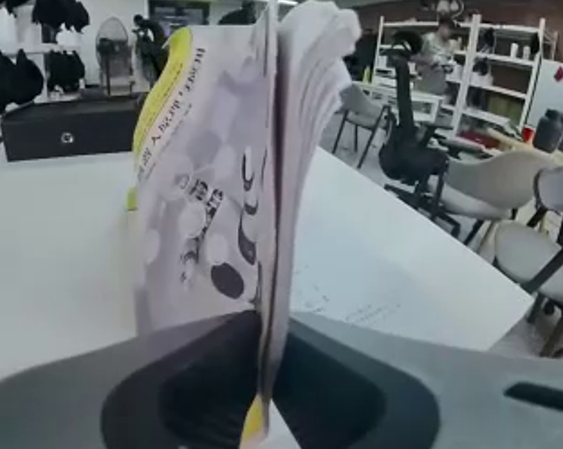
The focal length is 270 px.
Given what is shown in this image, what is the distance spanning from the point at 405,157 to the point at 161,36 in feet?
4.899

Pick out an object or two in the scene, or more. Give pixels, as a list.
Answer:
- pages (213, 195)

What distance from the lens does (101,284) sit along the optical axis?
6.86 inches

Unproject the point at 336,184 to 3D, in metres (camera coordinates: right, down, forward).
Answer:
(0.076, -0.053, 0.368)

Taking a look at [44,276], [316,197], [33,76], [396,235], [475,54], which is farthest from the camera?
[475,54]

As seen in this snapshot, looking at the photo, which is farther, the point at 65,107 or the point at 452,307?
the point at 65,107

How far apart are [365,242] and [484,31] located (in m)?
4.739

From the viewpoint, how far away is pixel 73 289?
0.165 metres

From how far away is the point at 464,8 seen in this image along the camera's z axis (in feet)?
10.000

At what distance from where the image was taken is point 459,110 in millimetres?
3511

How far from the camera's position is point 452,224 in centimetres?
171.9

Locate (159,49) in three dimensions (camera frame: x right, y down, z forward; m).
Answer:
(-0.639, -0.917, 1.165)

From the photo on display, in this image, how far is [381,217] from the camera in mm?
306

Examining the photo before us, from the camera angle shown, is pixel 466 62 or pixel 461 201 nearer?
pixel 461 201

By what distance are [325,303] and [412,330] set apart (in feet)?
0.205

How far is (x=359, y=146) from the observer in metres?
3.067

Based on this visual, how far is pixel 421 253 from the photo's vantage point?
0.834 feet

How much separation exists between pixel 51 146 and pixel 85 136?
6.2 cm
